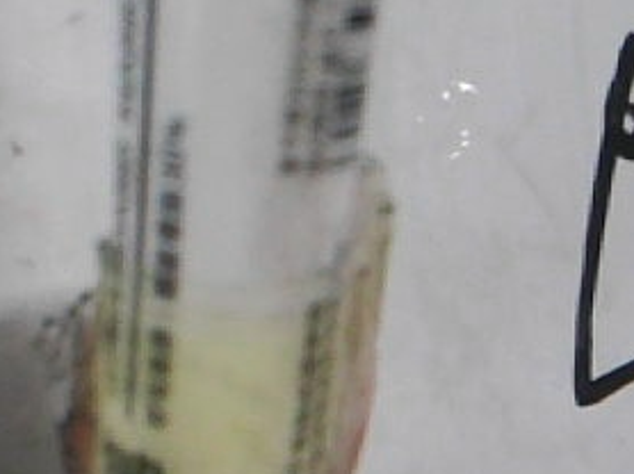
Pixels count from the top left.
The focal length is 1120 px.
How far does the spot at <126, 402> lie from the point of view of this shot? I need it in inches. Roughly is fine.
The spot at <126, 402> sits about 3 inches away.
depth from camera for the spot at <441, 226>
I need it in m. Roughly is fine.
That's 0.15 metres.
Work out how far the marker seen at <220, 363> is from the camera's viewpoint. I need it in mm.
About 65 millimetres from the camera.
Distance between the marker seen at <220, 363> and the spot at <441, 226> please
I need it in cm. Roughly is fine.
I'd say 8 centimetres.
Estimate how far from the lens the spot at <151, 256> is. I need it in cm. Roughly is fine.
The depth is 6 centimetres.
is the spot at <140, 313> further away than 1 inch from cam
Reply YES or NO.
YES.
